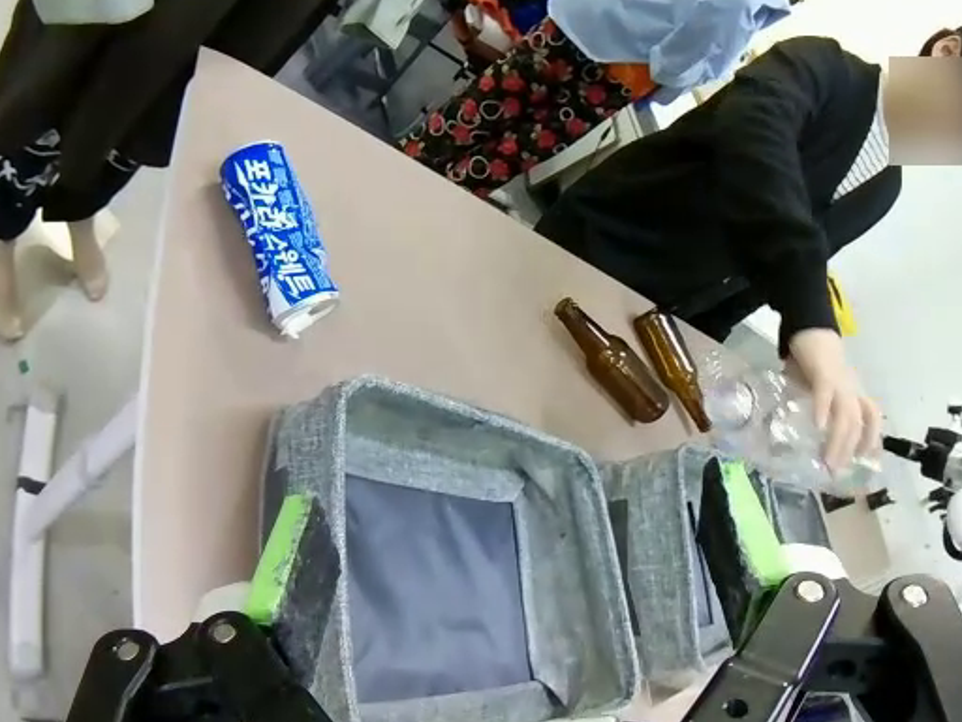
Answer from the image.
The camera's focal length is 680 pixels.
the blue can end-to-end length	136 mm
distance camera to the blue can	456 mm
